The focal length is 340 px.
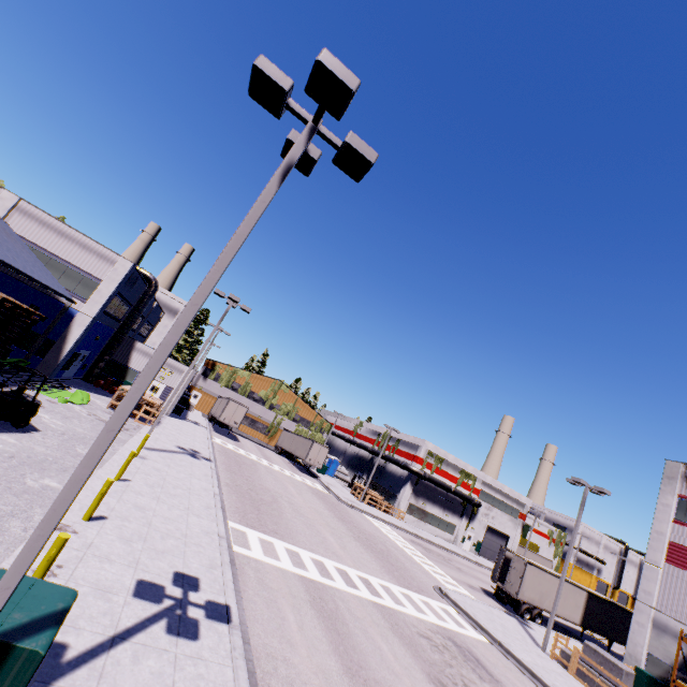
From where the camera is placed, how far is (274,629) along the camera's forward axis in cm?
972

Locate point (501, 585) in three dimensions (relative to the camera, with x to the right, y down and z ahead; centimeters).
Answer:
(1277, 1952, 2770)

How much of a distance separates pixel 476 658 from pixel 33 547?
18.0 metres

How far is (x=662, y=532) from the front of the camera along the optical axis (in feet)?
78.5

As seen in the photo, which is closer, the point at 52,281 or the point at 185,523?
the point at 185,523

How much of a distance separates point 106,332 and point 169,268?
1889 inches

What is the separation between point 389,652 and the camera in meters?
11.7

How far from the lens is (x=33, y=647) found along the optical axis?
441cm

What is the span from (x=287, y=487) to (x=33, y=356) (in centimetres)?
2117

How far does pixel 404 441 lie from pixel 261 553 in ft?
136

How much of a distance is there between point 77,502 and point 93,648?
5706mm

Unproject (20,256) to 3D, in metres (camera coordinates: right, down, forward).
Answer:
(-18.36, -4.98, 19.55)

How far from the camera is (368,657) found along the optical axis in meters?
10.7

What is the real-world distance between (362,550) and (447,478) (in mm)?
30979

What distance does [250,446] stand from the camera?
44.4m

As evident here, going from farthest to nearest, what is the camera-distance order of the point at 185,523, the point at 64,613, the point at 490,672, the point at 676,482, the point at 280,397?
the point at 280,397 → the point at 676,482 → the point at 490,672 → the point at 185,523 → the point at 64,613

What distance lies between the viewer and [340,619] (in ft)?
39.9

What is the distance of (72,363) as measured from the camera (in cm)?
2644

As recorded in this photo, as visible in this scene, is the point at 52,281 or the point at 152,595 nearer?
the point at 152,595

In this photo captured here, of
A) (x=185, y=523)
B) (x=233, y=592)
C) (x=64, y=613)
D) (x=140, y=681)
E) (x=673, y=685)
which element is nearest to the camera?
(x=64, y=613)

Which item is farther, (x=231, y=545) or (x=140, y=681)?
(x=231, y=545)

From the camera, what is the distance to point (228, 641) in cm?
795

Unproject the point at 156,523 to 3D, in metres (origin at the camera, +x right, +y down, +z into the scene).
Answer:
(-6.36, 6.10, 11.66)
